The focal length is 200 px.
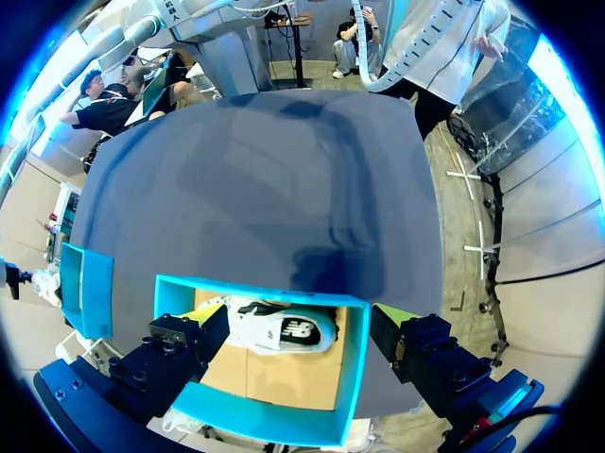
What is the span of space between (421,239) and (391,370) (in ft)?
1.053

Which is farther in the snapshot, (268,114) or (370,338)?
(268,114)

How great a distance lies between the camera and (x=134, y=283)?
44.3 cm

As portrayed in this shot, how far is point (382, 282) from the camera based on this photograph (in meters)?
0.400

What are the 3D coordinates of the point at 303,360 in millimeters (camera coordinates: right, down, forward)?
(7, 281, 366)

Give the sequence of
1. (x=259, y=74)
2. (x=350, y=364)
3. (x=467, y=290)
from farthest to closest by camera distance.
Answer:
(x=467, y=290)
(x=259, y=74)
(x=350, y=364)

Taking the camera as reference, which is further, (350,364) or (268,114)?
(268,114)

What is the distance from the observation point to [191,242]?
45.9 centimetres

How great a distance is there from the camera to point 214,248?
449 mm

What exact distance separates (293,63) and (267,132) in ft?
6.676

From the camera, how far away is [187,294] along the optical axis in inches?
15.41

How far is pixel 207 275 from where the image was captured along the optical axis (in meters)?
0.434

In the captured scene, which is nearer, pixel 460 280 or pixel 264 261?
pixel 264 261

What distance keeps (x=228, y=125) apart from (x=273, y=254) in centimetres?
44.2

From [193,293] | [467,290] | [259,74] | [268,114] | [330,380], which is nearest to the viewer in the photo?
[330,380]

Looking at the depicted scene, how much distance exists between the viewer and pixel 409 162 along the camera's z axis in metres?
0.469

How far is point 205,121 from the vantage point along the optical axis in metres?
0.571

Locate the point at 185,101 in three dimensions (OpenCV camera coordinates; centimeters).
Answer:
(-96.5, -108.7, 120.7)

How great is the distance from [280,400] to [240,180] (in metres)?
0.558

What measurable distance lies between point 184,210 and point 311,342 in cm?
45.5

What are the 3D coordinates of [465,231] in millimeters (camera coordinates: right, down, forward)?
(1237, 6, 1127)

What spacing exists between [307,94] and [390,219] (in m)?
0.488

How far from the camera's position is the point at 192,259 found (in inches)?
17.60
